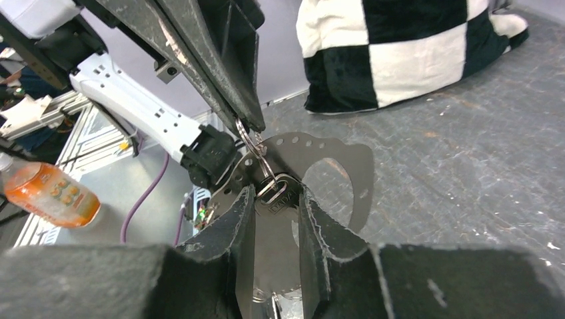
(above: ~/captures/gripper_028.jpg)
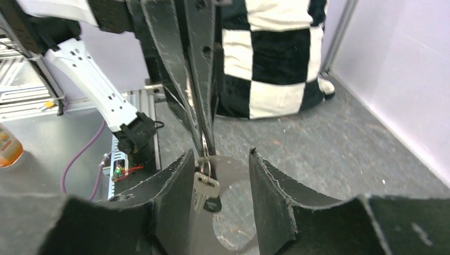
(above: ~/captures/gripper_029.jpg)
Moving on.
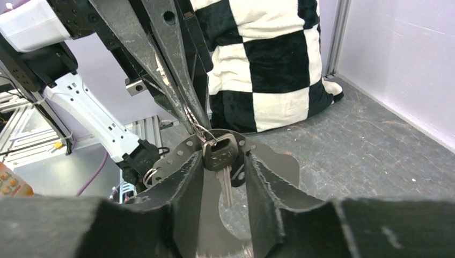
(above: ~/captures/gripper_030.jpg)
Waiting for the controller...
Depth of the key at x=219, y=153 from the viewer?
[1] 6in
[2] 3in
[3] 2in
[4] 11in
1
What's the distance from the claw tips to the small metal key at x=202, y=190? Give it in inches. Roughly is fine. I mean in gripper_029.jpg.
2in
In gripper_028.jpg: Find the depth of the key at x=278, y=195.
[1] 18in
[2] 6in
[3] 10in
2
